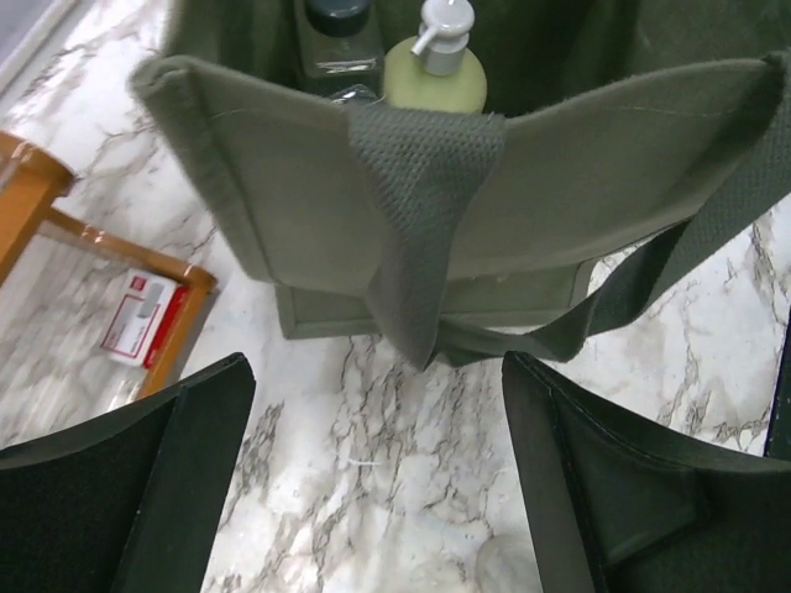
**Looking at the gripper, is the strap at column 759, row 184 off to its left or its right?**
right

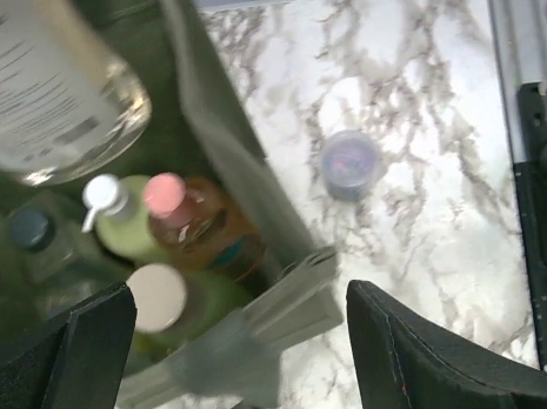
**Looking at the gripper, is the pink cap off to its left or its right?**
left

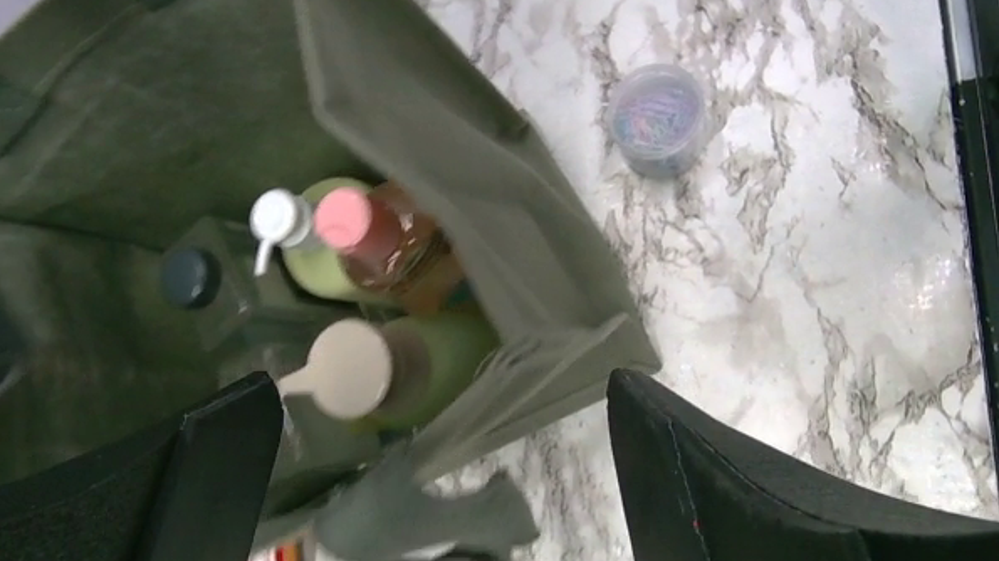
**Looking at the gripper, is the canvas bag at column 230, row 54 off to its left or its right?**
left

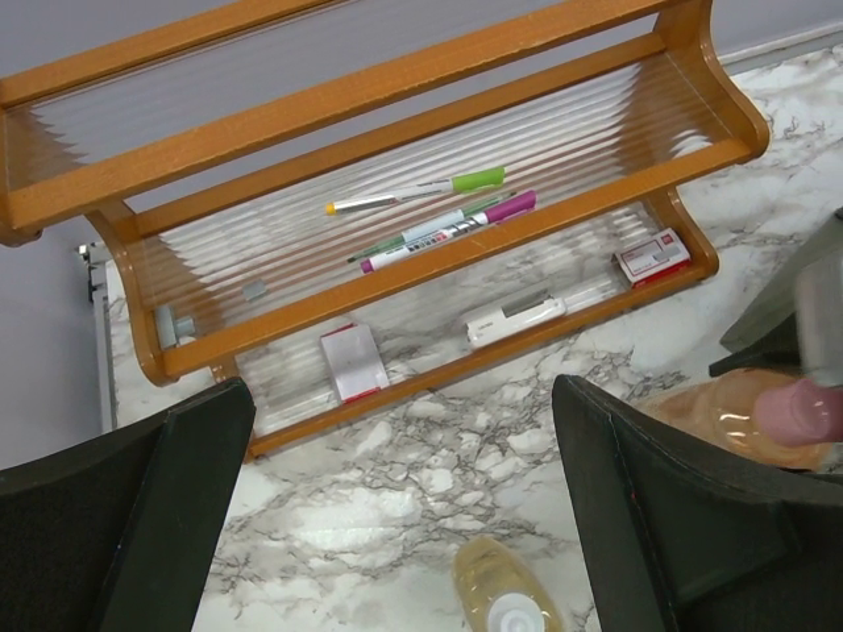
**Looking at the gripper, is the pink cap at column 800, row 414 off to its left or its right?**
right

